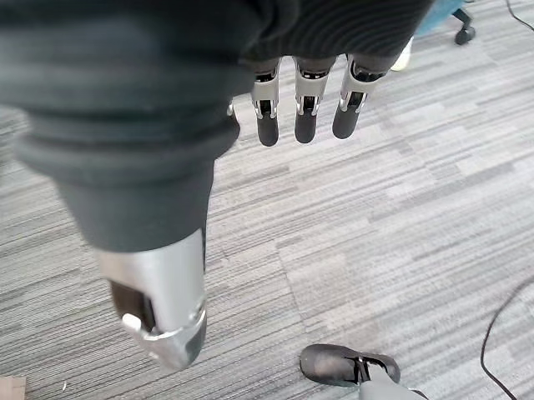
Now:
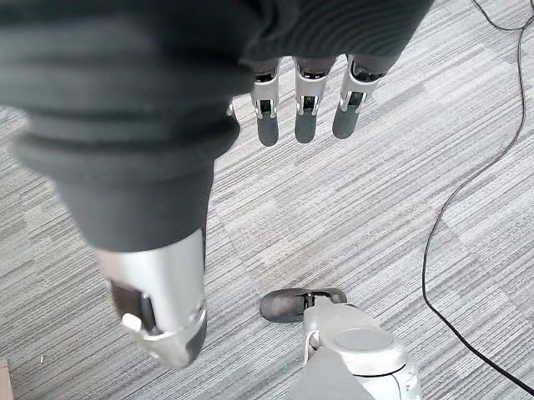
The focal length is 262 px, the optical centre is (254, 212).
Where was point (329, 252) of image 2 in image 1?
[402, 329]
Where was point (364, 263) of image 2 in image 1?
[442, 352]
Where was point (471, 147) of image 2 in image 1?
out of view
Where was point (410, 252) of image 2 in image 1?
[494, 347]
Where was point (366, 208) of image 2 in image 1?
[447, 286]
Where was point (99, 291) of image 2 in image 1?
hidden
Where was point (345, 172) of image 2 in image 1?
[424, 240]
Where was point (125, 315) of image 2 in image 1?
on the gripper
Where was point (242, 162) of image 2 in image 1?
[312, 207]
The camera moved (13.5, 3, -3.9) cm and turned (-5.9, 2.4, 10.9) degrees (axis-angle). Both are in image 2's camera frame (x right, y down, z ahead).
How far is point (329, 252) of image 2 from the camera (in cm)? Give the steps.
In image 1: (402, 329)
Lens distortion: small
Corrected for the turn = (402, 329) rotated by (5.9, -2.4, -10.9) degrees = (399, 269)
Parallax in x = 399 - 329 = 70 px
Pixels from centre = 399 - 254 = 145 px
Depth = (focal length * move right - pixels from centre * move ahead) / parallax = (262 * 13.5 - 145 * (-3.9)) / 70 = (3537 - (-565.5)) / 70 = 4102.5 / 70 = 58.6 cm
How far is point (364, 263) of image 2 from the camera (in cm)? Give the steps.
In image 1: (442, 352)
Lens distortion: small
Corrected for the turn = (442, 352) rotated by (5.9, -2.4, -10.9) degrees = (438, 282)
Parallax in x = 438 - 364 = 74 px
Pixels from centre = 438 - 254 = 184 px
Depth = (focal length * move right - pixels from centre * move ahead) / parallax = (262 * 13.5 - 184 * (-3.9)) / 74 = (3537 - (-717.6)) / 74 = 4254.6 / 74 = 57.5 cm
